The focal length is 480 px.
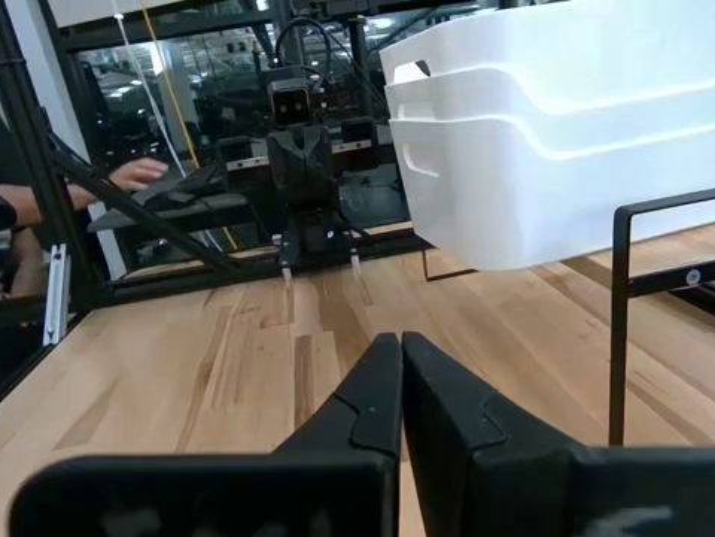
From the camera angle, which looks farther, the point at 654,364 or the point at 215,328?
the point at 215,328

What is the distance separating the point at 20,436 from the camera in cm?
44.5

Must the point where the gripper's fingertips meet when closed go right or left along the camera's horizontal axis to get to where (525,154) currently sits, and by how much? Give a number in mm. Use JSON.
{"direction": "right", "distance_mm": 71}

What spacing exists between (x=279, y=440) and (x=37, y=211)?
60.1 cm

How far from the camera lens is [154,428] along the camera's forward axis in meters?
0.43

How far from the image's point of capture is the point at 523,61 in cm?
21.9

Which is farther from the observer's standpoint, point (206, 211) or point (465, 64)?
point (206, 211)

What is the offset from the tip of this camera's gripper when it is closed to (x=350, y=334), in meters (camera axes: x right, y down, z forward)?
(-0.018, 0.056, 0.435)

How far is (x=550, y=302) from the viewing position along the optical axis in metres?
0.55

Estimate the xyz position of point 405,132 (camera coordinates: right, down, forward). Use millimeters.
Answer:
(31, -87, 309)

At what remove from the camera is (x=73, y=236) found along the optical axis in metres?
0.71

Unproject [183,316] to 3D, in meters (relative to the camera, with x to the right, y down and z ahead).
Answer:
(-0.241, 0.067, 0.668)

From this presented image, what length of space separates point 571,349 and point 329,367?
231mm

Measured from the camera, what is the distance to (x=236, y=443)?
0.39 meters

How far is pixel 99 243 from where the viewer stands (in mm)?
779

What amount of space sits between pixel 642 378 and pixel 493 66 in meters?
0.30

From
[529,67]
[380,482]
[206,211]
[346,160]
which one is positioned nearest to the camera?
[380,482]

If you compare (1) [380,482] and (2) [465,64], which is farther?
(2) [465,64]

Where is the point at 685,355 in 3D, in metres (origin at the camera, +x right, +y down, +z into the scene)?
(0.281, 0.075, 0.410)

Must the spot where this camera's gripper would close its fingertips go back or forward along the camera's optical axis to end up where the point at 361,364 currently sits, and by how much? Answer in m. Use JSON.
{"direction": "back", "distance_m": 0.024}

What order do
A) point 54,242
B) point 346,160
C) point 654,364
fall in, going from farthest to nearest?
point 54,242 → point 346,160 → point 654,364

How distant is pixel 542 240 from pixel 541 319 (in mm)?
283

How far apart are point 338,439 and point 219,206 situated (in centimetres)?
115.0

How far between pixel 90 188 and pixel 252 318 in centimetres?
31.4

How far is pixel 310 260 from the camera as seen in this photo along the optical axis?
2.462 feet

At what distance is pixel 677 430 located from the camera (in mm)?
333

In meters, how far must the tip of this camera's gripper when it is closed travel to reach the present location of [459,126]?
0.16
